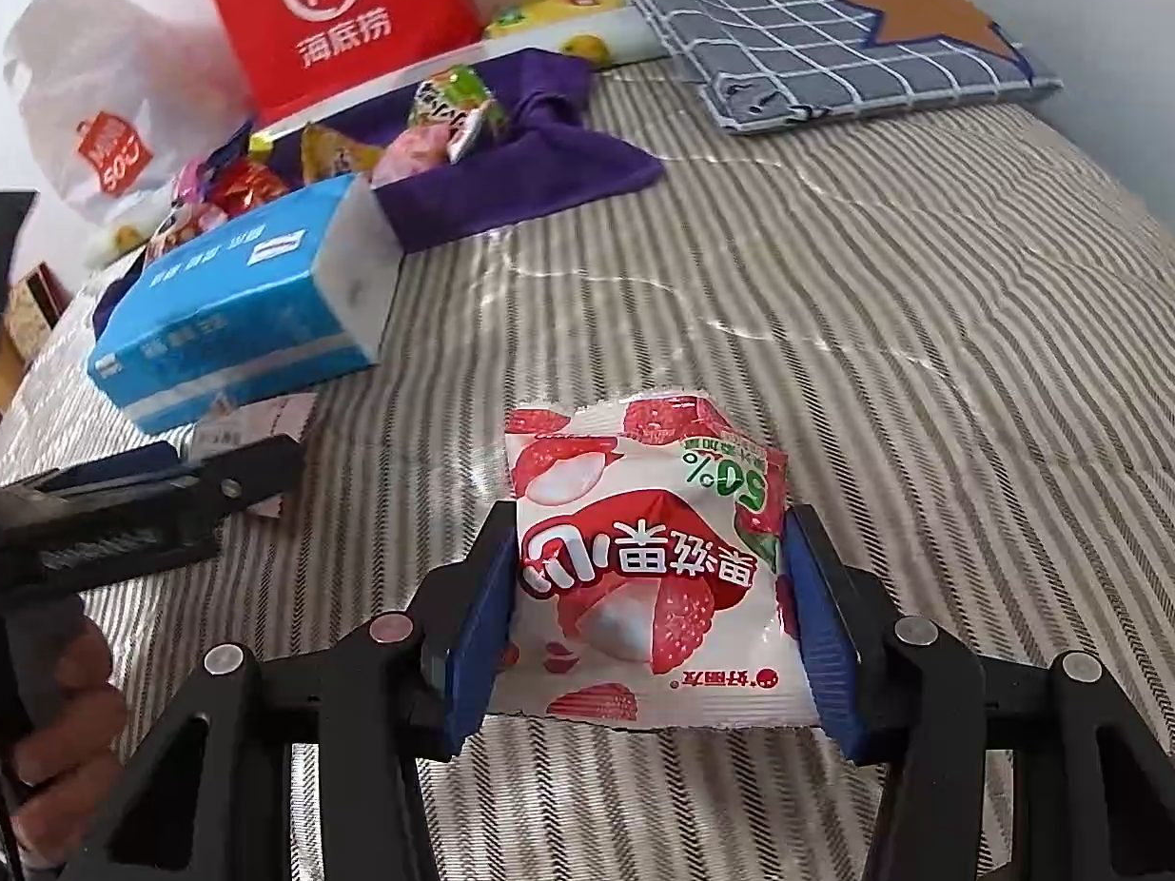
I'm trying to tell which is farther from the camera, the blue tissue pack at (280,298) or the purple cloth at (549,165). Answer: purple cloth
How wide do my fingers need to spread to hold the white-and-red lychee jelly packet at (655,611) (cm)? Answer: 4.8
Distance of the white-and-red lychee jelly packet at (655,611) from the lens (cm)? Answer: 9.4
